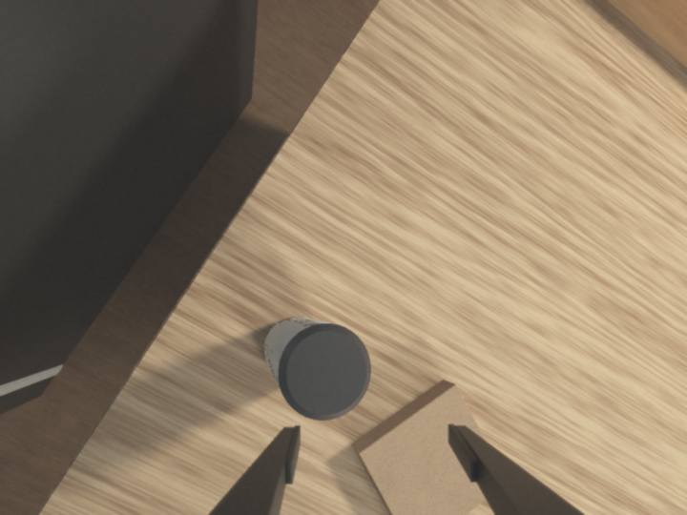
Estimate how much forward motion is left before the fingertips draw level with the can at x=318, y=366. I need it in centimeters.
10.6 centimetres
From where the fingers are now, what move reaches the box at x=421, y=457? Give all three directions. I need it in centimeters.
right by 6.0 centimetres, down by 12.2 centimetres, forward by 22.6 centimetres
What forward advance puts the fingertips level with point x=407, y=72? I need it in centimeters.
29.7 centimetres
Lining up with point x=407, y=72 — what's the left/right and up/down move for the gripper? I need it in centimeters.
right by 6.1 centimetres, up by 23.5 centimetres
